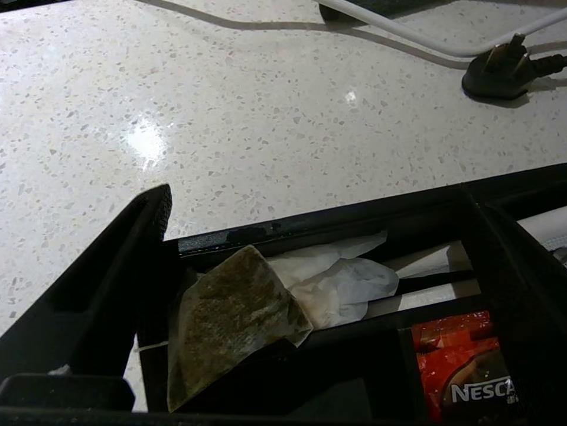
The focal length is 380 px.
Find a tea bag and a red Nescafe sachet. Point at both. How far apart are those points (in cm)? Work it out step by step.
Tea bag: pixel (238, 312), depth: about 10.1 cm
Red Nescafe sachet: pixel (469, 389), depth: about 14.3 cm
Gap in the image plane: about 9.2 cm
Depth gap = 14.3 - 10.1 = 4.2 cm
Straight-line distance = sqrt(gap in the image plane^2 + depth gap^2) = sqrt(9.2^2 + 4.2^2) = 10.1 cm
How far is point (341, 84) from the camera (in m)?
0.25
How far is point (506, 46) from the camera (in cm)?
22.4
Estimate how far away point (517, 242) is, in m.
0.09
